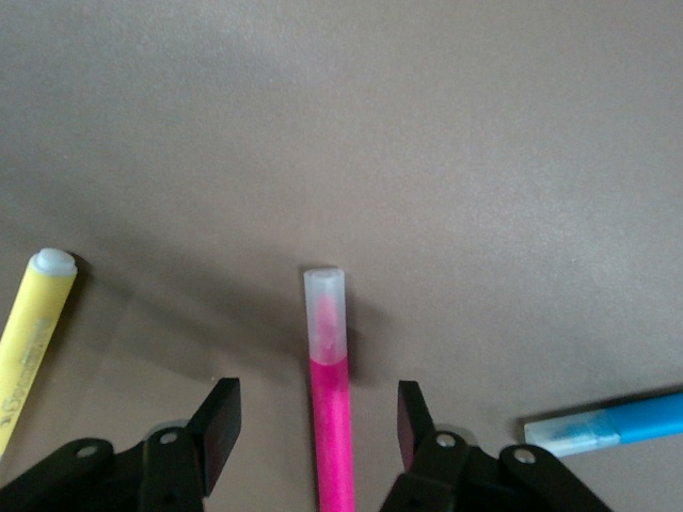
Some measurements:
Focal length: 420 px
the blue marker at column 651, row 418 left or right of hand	right
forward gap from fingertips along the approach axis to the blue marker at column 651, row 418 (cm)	1.1
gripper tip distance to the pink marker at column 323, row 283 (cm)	5.4
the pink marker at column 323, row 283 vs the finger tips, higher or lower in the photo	higher
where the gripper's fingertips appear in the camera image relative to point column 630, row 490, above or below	above
